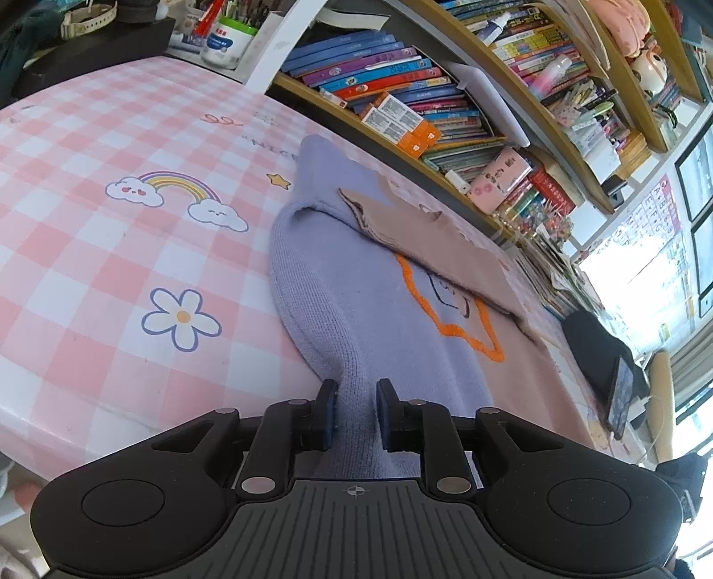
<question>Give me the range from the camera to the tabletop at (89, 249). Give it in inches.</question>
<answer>5.2 in</answer>
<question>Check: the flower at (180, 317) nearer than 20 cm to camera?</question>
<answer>yes</answer>
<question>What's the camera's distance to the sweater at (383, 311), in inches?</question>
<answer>9.7 in</answer>
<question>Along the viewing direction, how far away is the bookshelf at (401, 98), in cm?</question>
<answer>60.4 cm</answer>
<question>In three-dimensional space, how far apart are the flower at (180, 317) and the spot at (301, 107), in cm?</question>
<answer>60.2 cm</answer>
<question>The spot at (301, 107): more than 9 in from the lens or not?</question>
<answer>yes</answer>
